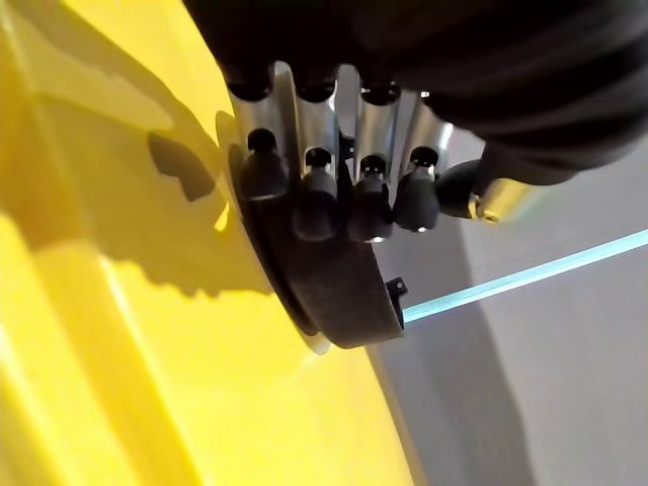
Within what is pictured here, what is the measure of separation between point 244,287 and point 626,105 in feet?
0.377

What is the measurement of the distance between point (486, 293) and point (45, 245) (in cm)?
73.8

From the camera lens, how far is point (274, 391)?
0.391 ft

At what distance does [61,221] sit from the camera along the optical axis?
64 millimetres

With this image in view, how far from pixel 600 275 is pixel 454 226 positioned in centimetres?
30.7

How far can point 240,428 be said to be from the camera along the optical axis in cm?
9.4

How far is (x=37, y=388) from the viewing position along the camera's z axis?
40 millimetres

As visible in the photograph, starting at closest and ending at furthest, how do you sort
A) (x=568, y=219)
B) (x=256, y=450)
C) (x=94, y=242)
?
1. (x=94, y=242)
2. (x=256, y=450)
3. (x=568, y=219)

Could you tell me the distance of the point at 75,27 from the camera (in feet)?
0.271

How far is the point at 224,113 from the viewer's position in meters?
0.144

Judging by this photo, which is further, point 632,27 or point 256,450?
point 256,450

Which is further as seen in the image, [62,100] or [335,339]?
[335,339]

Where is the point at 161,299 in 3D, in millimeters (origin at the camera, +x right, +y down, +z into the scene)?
(-43, 10, 81)

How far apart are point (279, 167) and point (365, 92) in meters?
0.024

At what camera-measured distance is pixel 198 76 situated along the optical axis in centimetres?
15.5

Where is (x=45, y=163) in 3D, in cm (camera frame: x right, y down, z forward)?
(-5.8, -2.0, 6.4)

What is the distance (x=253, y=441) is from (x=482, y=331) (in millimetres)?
696

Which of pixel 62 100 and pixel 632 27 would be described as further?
pixel 62 100

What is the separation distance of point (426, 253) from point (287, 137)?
0.642 metres

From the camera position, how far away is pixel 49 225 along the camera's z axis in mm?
63

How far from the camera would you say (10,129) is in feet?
0.202

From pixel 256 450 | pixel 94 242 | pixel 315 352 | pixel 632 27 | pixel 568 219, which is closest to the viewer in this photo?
pixel 632 27

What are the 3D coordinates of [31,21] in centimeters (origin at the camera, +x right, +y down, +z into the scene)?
(-6.7, -5.4, 6.9)
